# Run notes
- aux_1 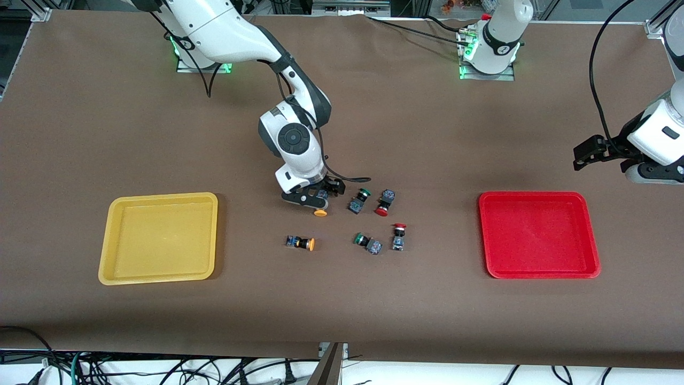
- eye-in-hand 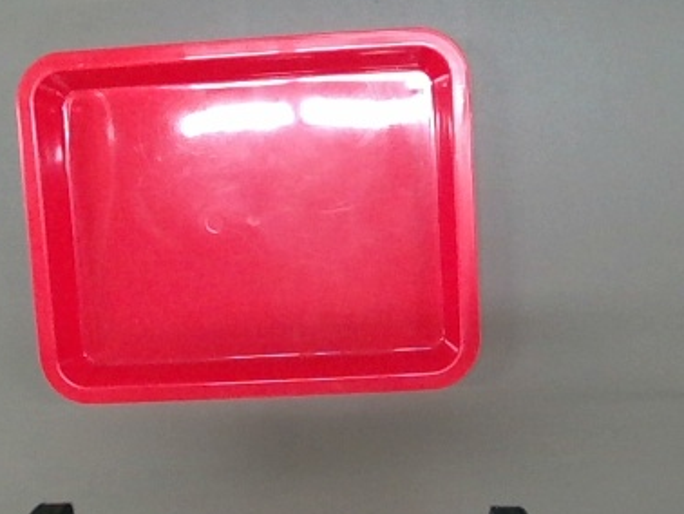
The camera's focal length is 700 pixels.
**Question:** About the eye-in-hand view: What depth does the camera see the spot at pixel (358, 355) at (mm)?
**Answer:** Approximately 550 millimeters

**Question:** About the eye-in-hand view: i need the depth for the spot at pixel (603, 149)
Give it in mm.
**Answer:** Approximately 536 millimeters

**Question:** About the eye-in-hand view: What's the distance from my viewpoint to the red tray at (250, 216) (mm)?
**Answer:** Approximately 542 millimeters

